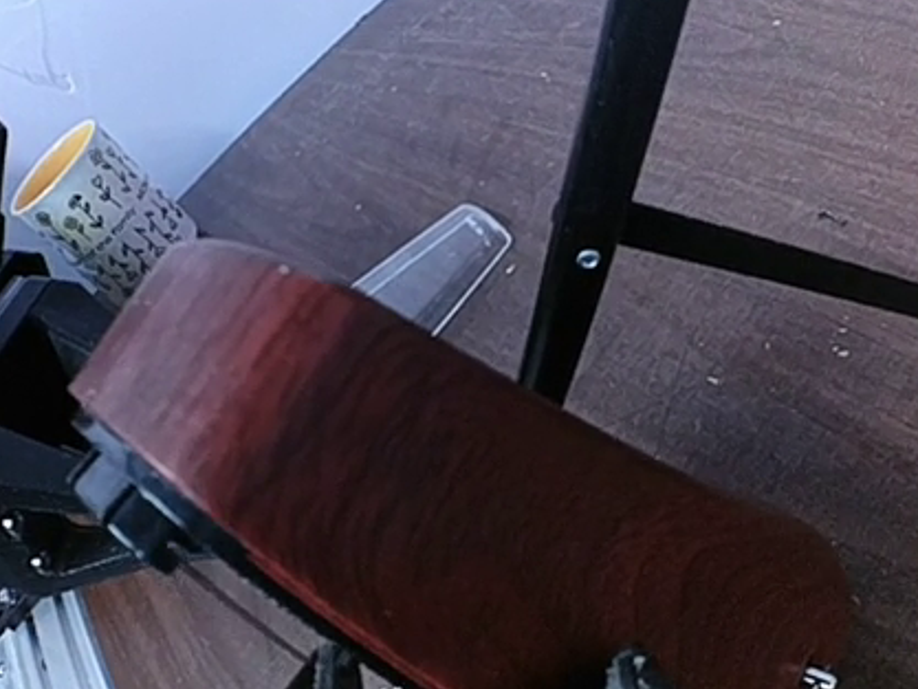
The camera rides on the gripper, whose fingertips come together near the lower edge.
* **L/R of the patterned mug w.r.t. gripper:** left
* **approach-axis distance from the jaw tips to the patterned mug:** 36.6 centimetres
